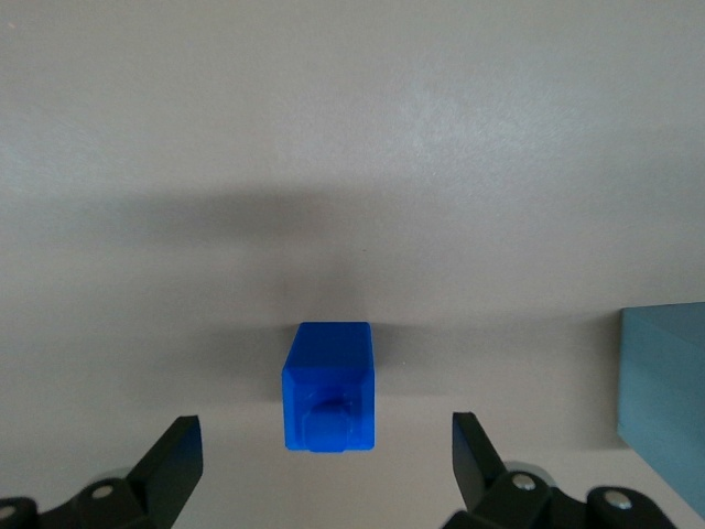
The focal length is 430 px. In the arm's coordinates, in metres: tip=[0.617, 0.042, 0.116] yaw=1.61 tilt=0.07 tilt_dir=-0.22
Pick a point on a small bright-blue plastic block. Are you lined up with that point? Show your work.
Small bright-blue plastic block: at (328, 368)
Where the gripper would land: (346, 311)
Gap right in the image ≈ -0.005 m
Gap up in the image ≈ -0.008 m
Image right, in the arm's axes = (cos(yaw), sin(yaw)) = (cos(1.61), sin(1.61)) = (-0.039, 0.999)
Image up, in the arm's axes = (-sin(yaw), cos(yaw)) = (-0.999, -0.039)
Move = gap right × image right + gap up × image up = -0.005 × (-0.039, 0.999) + (-0.008) × (-0.999, -0.039) = (0.008, -0.005) m
Goal = tip + move = (0.617, 0.042) + (0.008, -0.005) = (0.625, 0.037) m
Distance to move = √(0.008² + (-0.005)²) = 0.009 m
Lined up (within 0.02 m)? 0.009 < 0.02, so yes
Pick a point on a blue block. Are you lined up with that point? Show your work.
Blue block: at (662, 369)
Where the gripper would land: (346, 311)
Gap right in the image ≈ 0.177 m
Gap up in the image ≈ -0.023 m
Image right, in the arm's axes = (cos(yaw), sin(yaw)) = (cos(1.61), sin(1.61)) = (-0.039, 0.999)
Image up, in the arm's axes = (-sin(yaw), cos(yaw)) = (-0.999, -0.039)
Move = gap right × image right + gap up × image up = 0.177 × (-0.039, 0.999) + (-0.023) × (-0.999, -0.039) = (0.016, 0.178) m
Goal = tip + move = (0.617, 0.042) + (0.016, 0.178) = (0.633, 0.220) m
Distance to move = √(0.016² + 0.178²) = 0.179 m
Lined up (within 0.02 m)? 0.179 ≥ 0.02, so no
